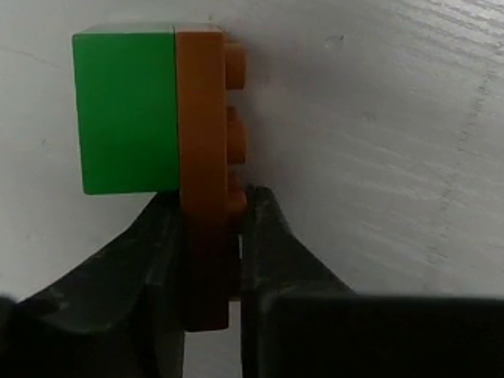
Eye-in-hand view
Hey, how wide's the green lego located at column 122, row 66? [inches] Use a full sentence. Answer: In reality, the green lego located at column 122, row 66 is 0.7 in wide.
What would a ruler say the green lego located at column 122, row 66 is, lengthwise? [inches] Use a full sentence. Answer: At full length, the green lego located at column 122, row 66 measures close to 1.3 in.
